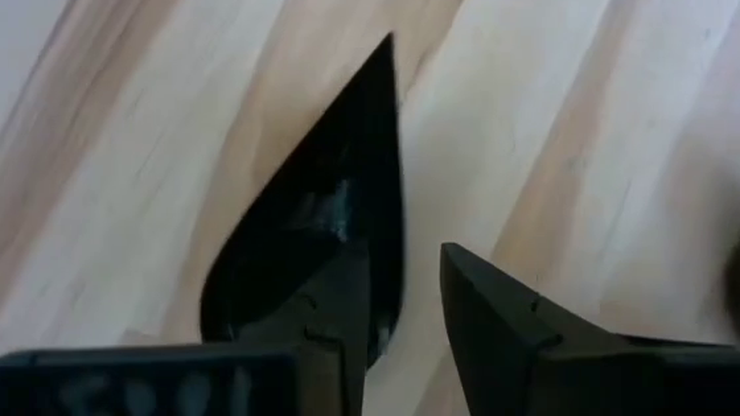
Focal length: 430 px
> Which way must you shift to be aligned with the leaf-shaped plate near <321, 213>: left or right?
My answer: left.
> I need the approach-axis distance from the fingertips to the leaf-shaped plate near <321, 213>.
It's 0.3 inches.
